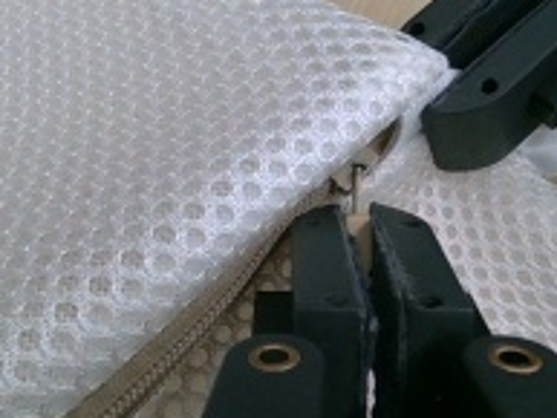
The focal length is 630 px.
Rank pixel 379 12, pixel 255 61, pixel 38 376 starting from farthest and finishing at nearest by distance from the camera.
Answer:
1. pixel 379 12
2. pixel 255 61
3. pixel 38 376

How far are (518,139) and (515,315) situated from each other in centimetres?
3.5

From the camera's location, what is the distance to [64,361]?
97mm

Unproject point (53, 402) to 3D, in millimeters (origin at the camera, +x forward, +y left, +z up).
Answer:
(97, 35, -30)

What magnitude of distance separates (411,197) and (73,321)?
0.070 meters

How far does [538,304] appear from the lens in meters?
0.117

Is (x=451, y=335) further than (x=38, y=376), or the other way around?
(x=38, y=376)

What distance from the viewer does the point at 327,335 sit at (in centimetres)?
7.4

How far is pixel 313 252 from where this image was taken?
89mm

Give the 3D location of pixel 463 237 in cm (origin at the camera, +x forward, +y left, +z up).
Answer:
(12.7, -3.8, -0.6)

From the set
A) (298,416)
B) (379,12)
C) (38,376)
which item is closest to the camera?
(298,416)

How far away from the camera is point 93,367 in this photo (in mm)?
98

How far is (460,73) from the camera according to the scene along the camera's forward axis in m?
0.113

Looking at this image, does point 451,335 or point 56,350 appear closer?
point 451,335

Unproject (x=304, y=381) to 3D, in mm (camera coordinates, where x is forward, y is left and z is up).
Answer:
(64, -3, -18)

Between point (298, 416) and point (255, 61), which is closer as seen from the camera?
point (298, 416)

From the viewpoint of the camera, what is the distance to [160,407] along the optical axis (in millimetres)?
106

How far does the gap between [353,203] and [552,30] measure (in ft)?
0.154

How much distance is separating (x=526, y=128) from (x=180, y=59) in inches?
2.75

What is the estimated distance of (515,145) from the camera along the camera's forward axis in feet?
0.405

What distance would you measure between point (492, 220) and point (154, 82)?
73mm

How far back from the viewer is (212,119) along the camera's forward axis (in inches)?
4.46

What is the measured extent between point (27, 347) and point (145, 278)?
21 mm
